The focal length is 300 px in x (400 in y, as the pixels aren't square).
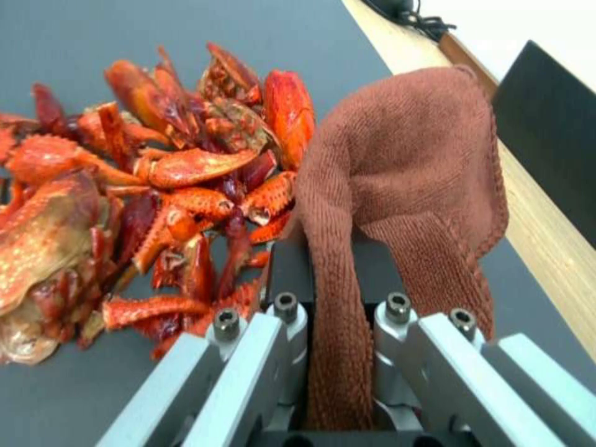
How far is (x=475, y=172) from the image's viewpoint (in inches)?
5.75

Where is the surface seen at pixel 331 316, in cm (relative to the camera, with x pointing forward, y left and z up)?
(9.3, -1.1, -2.1)

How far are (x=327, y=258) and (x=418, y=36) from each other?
1.618 feet

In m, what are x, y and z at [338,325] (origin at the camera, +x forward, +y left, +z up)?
(0.092, -0.013, -0.023)

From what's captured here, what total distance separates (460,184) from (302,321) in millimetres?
98

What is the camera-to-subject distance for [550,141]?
0.339m

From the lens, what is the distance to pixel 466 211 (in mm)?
144

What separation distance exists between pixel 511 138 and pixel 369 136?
1.148 feet

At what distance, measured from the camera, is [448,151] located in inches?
5.51

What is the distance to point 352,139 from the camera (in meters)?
0.119

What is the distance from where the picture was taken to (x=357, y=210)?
0.130m

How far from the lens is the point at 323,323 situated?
9.3 cm

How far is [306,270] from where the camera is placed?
0.106m

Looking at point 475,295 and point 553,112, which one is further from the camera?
point 553,112

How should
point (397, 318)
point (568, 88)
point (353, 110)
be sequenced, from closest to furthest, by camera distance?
1. point (397, 318)
2. point (353, 110)
3. point (568, 88)

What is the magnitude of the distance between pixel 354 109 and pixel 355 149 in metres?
0.012

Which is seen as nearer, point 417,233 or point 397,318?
point 397,318

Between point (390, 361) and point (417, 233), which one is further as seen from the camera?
point (417, 233)

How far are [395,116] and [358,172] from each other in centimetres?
2.4

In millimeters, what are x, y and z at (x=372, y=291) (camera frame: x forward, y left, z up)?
(97, -24, -16)

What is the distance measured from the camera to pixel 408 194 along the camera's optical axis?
0.134m

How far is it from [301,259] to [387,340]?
0.123ft

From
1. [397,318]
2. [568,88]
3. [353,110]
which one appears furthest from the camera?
[568,88]
